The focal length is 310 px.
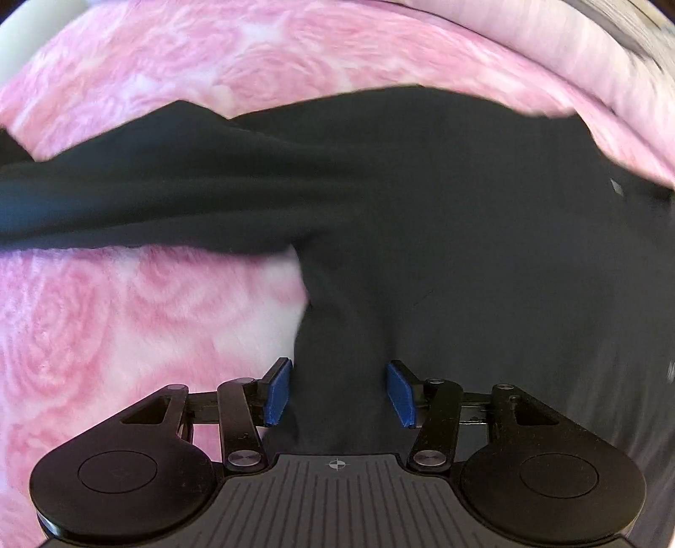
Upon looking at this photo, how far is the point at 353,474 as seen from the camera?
4.8 cm

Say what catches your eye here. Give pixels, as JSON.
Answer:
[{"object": "garment", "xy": [464, 253]}, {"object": "sleeve", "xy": [148, 202]}]
